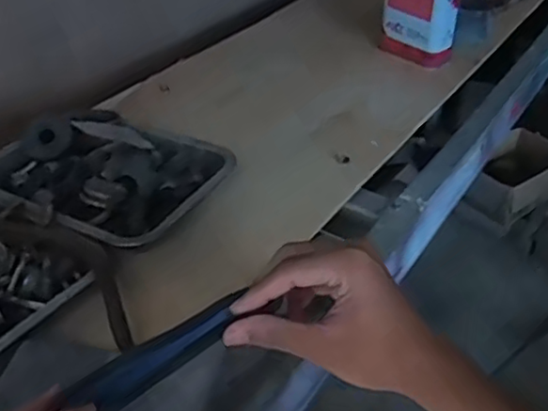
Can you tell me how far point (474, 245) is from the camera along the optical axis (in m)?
1.391

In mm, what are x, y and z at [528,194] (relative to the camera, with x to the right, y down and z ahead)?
(756, -33, 1829)

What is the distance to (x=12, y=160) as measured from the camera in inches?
29.26

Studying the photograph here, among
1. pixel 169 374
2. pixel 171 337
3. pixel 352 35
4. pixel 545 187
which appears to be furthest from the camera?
pixel 545 187

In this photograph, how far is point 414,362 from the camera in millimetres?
393

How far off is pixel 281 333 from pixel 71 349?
247 mm

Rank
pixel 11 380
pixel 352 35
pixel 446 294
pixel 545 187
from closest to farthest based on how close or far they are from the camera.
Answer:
1. pixel 11 380
2. pixel 352 35
3. pixel 446 294
4. pixel 545 187

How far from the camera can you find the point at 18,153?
2.440 ft

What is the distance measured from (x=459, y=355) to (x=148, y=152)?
44.7 cm

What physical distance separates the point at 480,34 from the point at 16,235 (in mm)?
813

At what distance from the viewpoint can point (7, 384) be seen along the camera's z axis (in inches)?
21.42

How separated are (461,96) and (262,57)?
1.182m

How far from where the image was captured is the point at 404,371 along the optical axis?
396 millimetres

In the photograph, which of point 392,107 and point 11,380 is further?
point 392,107

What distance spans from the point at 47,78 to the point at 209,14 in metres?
0.357

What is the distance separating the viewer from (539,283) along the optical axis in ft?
4.763

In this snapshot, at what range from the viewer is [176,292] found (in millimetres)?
617

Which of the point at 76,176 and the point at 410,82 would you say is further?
the point at 410,82

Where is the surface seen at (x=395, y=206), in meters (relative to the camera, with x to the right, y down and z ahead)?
(0.154, 0.001, 0.797)

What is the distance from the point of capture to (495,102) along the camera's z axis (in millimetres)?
968

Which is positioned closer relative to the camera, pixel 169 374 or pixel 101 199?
pixel 169 374

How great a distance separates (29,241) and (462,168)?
56.0 cm

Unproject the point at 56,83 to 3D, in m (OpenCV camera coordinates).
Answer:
(-0.304, -0.173, 0.937)
